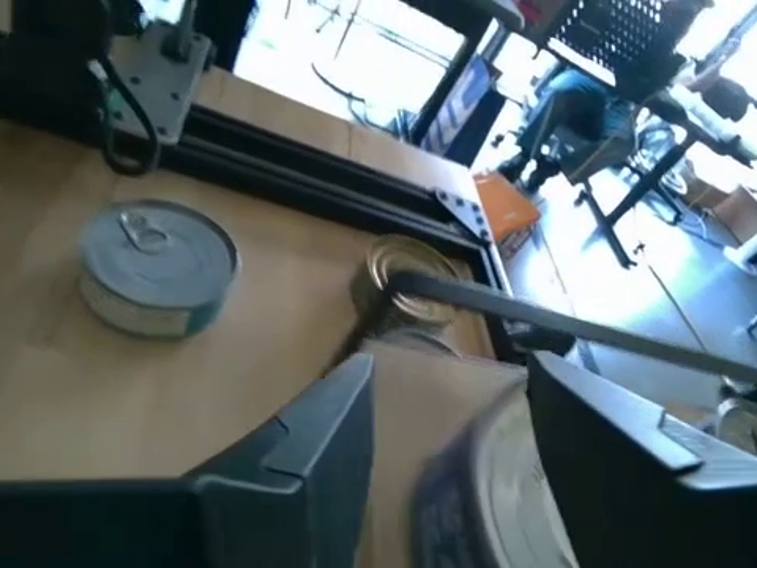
**Question:** Forward gap along the gripper's axis between gripper tips and the silver-lidded tin at (160,257)?
**Answer:** 18.5 centimetres forward.

**Question:** Along the approach direction, how far is the gold-lidded tin at (398,253) past the fingertips?
**Answer:** Roughly 31.9 centimetres.

**Question:** On which side, left or right, of the fingers is the silver-lidded tin at (160,257)?
**Answer:** Going by the photo, left.

